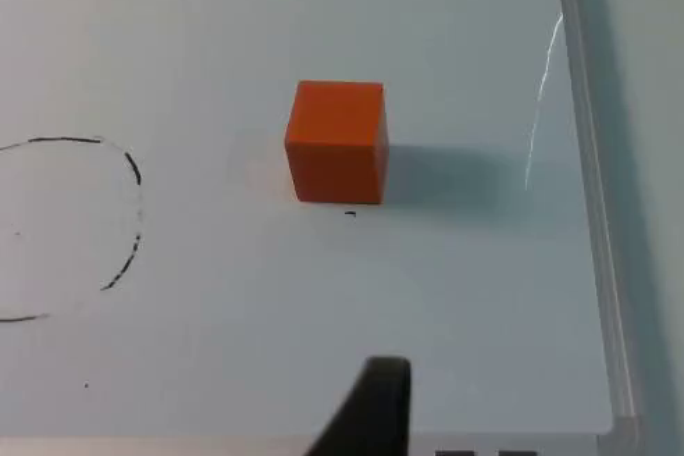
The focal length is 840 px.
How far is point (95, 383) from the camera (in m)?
0.422
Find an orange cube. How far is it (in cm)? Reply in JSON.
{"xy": [335, 139], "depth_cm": 44.5}
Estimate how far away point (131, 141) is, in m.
0.525
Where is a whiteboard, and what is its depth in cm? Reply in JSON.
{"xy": [146, 85], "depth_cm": 56.0}
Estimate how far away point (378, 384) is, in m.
0.105
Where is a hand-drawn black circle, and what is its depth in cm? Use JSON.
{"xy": [128, 220], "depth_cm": 48.4}
